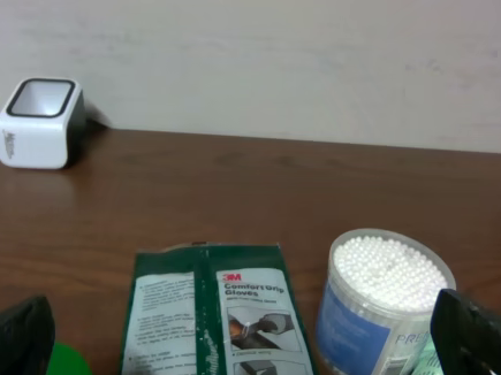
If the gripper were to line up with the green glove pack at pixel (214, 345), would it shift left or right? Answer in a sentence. Relative to my fingers, the green glove pack at pixel (214, 345) is on my left.
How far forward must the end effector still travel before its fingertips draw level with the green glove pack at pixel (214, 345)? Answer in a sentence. Ignoring sideways offset, the green glove pack at pixel (214, 345) is ahead of the fingertips along the gripper's pointing direction by 0.12 m.
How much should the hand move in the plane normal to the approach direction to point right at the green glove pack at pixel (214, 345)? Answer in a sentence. Aligning the claw with the green glove pack at pixel (214, 345) in the end effector's frame takes 0.02 m to the left and 0.13 m down.
